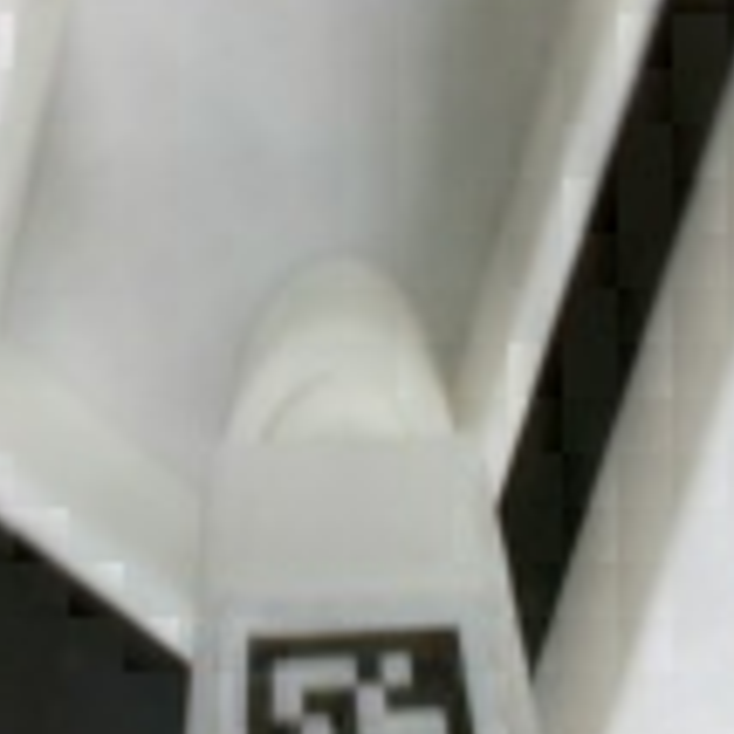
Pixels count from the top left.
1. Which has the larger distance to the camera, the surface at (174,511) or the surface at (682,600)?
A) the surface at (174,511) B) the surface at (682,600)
A
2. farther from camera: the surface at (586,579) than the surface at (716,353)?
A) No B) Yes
B
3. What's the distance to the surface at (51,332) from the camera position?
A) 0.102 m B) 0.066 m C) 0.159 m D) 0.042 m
C
